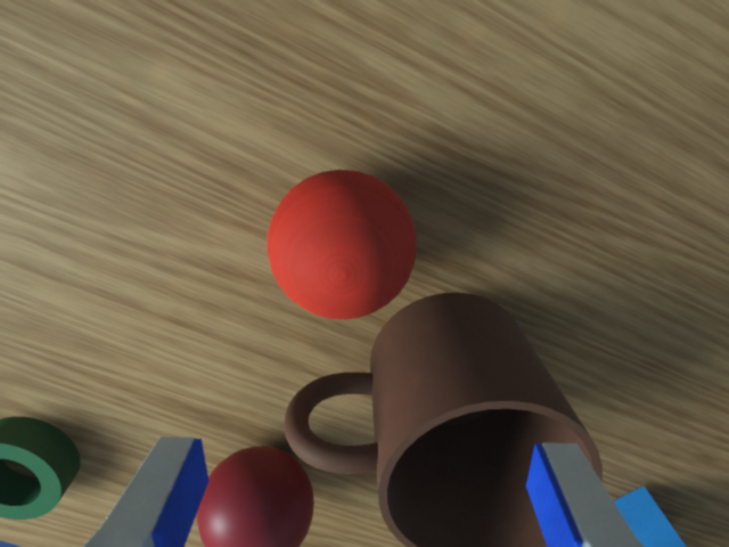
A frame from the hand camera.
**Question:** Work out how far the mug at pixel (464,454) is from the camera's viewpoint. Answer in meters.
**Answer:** about 0.232 m

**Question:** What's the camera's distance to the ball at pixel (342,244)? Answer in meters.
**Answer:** about 0.156 m

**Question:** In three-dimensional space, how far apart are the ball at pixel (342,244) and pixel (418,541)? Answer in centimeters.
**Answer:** about 11.6 cm

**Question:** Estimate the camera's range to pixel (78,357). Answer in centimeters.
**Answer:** about 23.4 cm

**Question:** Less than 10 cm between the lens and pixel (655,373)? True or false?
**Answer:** false

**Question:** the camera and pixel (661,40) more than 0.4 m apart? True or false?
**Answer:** false

